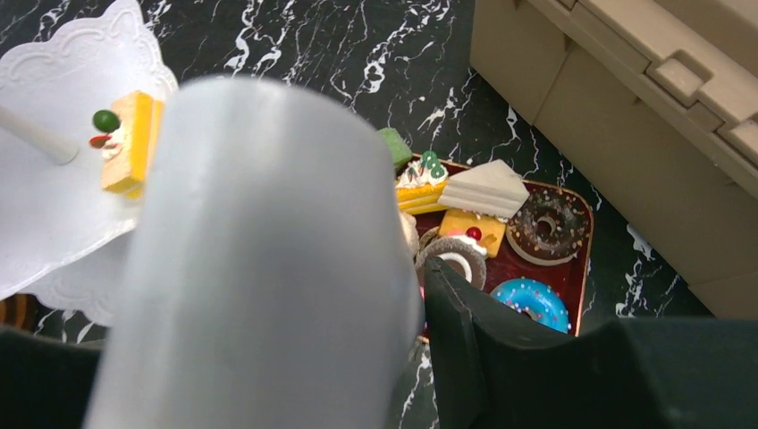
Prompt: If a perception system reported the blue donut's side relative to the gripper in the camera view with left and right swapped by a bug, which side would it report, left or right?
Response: Left

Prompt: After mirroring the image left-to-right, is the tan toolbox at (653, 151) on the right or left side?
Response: Left

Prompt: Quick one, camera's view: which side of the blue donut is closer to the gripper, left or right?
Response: Left

